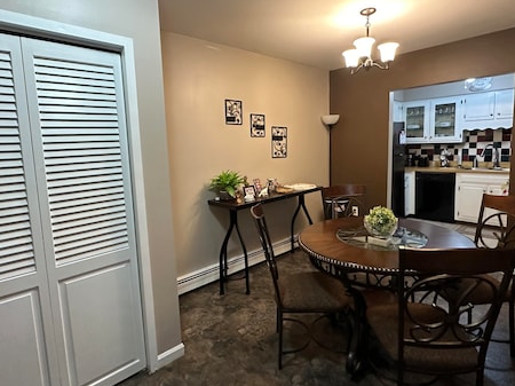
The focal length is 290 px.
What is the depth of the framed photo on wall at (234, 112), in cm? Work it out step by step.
Endpoints: (233, 99), (233, 125)
Physical span ≈ 27.9 cm
Span in the image = 125 − 99 = 26 px
Distance from the camera = focal length × physical span / span in the image = 290 × 27.9 / 26 = 311.2 cm
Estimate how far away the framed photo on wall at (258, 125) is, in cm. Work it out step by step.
Endpoints: (257, 113), (257, 138)
Physical span ≈ 28.5 cm
Span in the image = 138 − 113 = 25 px
Distance from the camera = focal length × physical span / span in the image = 290 × 28.5 / 25 = 330.6 cm
